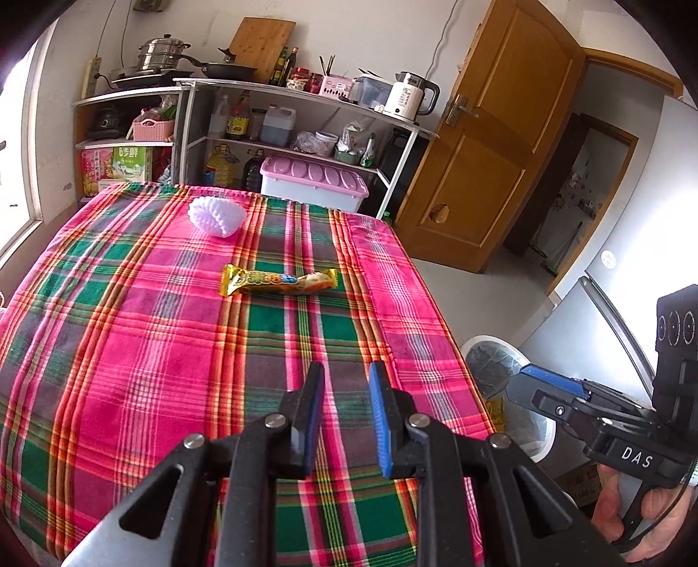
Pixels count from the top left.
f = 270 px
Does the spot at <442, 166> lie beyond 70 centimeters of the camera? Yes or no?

Yes

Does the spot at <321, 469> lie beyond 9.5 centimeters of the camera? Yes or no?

Yes

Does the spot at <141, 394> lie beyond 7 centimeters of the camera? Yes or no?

Yes

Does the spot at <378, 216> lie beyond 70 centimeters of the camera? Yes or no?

Yes

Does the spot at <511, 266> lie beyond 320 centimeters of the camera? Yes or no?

No

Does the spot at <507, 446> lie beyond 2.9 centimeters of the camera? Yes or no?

Yes

